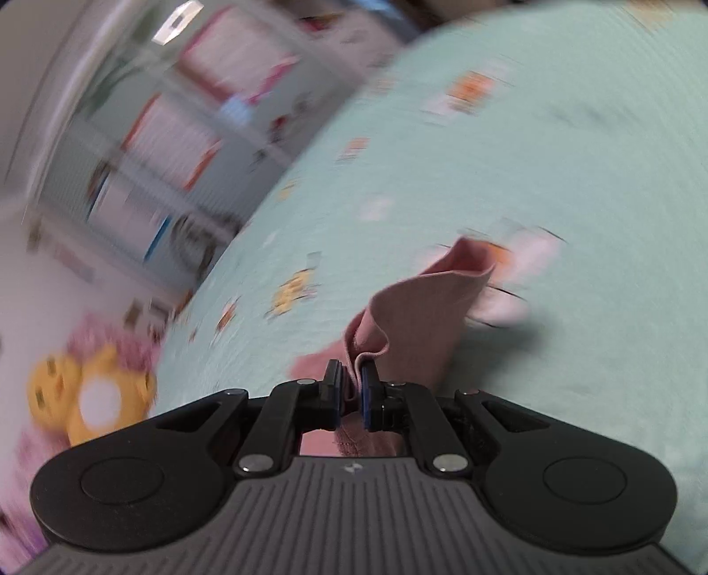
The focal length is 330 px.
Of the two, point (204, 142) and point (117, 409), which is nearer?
point (117, 409)

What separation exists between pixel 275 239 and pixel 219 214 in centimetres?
155.1

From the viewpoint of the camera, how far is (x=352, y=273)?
0.434 m

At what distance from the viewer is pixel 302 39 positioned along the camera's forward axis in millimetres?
1552

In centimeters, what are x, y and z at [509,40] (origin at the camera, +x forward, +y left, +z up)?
(43.9, -29.0, 47.1)

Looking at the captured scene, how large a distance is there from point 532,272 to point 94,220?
269.8 cm

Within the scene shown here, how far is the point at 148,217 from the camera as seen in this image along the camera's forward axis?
197.3 cm

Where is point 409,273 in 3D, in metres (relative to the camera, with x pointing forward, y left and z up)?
(0.342, -0.056, 0.018)

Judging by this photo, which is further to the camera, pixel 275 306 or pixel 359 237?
pixel 275 306

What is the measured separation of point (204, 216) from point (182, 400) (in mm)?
1661

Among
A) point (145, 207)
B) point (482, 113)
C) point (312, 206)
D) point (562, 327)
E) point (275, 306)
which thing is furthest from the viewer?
point (145, 207)

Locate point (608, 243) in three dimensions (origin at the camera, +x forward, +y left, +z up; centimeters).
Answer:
(18.0, -17.7, 3.2)

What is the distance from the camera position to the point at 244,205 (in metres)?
2.106

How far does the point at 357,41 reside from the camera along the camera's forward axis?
1.605 metres

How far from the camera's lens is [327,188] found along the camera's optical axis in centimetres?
70.9

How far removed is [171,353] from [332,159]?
102.7 cm

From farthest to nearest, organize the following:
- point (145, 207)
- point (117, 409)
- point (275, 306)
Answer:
point (145, 207)
point (117, 409)
point (275, 306)

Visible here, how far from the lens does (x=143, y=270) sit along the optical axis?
2.156 metres

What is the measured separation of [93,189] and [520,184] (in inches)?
102.28

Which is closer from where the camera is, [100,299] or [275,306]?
[275,306]

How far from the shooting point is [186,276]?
2.279 m

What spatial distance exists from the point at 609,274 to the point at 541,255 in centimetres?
6.1

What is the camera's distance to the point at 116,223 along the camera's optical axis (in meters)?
1.919
